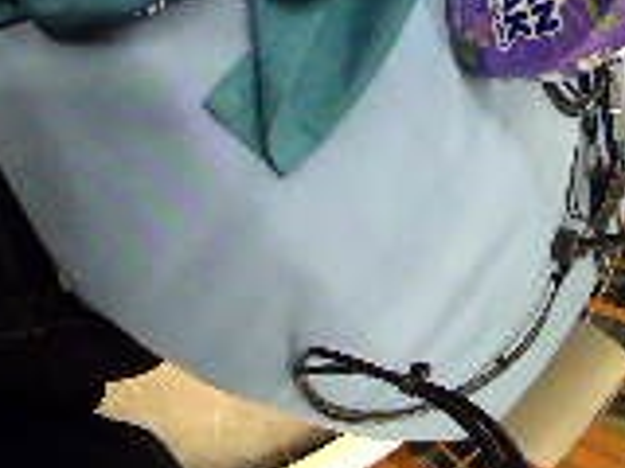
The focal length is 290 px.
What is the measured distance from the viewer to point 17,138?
89mm

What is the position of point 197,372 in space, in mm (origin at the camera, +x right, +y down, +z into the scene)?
(-60, 80, 157)

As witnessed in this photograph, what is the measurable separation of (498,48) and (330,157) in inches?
4.59

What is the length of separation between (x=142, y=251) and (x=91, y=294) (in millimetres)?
37

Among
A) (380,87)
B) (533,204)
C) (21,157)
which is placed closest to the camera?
(21,157)

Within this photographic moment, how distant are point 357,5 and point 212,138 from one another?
0.098 meters

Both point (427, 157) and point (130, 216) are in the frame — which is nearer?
point (130, 216)

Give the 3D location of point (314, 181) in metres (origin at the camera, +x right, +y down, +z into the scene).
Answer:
(0.001, -0.026, 0.146)

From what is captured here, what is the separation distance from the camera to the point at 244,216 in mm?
138

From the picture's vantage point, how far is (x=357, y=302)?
180mm

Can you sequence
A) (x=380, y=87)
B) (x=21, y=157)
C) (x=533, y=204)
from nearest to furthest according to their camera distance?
(x=21, y=157)
(x=380, y=87)
(x=533, y=204)

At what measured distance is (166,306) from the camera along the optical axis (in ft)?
0.457

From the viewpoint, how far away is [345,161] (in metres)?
0.150

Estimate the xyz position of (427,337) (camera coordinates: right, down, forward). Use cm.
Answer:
(8.4, 8.1, 21.9)

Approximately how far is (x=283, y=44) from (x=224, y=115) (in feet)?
0.140

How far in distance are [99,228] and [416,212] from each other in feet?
0.554

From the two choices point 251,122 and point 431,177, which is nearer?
point 251,122

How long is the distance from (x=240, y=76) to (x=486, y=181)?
7.13 inches

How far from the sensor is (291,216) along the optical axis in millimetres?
148

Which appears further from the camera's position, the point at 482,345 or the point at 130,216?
the point at 482,345

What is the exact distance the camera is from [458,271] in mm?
210

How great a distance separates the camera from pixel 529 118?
0.653ft

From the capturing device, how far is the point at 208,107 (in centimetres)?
11.5
